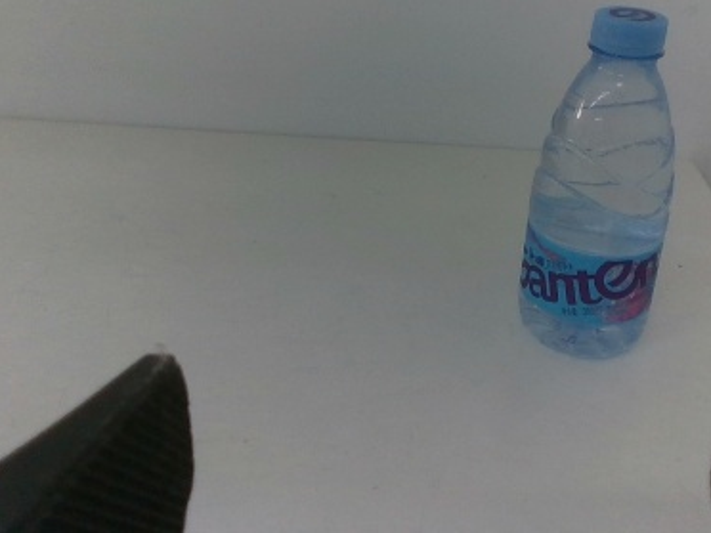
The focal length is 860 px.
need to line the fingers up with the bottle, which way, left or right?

right

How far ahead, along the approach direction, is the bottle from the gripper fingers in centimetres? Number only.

24.8

